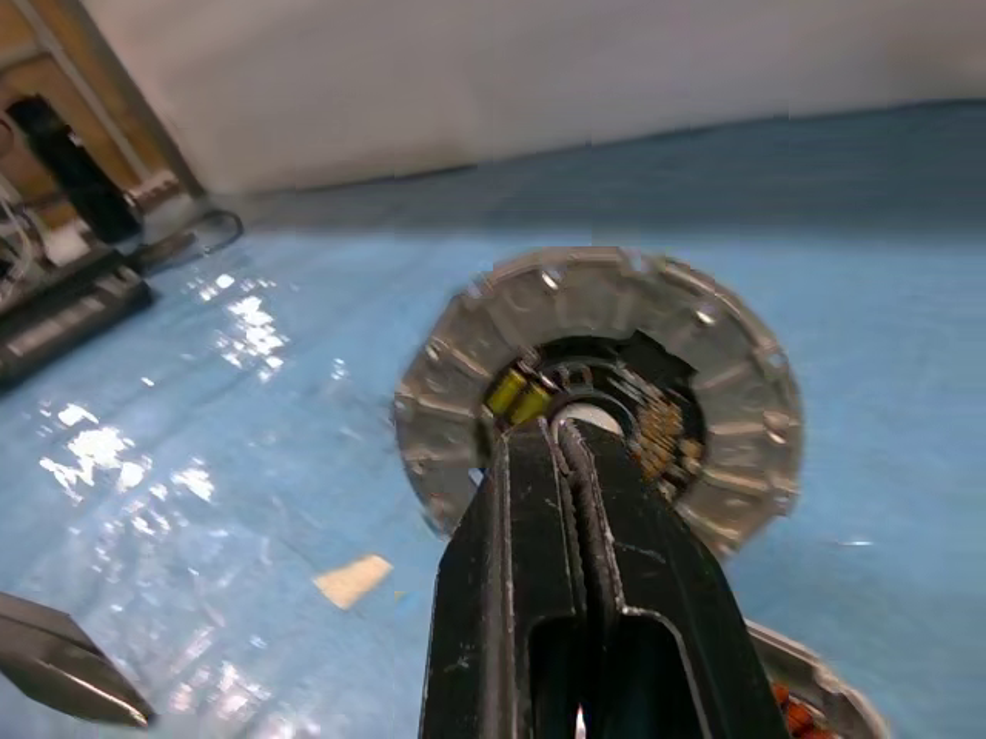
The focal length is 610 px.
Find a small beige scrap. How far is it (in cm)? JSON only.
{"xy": [353, 581], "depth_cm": 25.0}
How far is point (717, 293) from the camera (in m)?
0.11
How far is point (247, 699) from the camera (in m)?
0.22
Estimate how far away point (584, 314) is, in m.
0.12
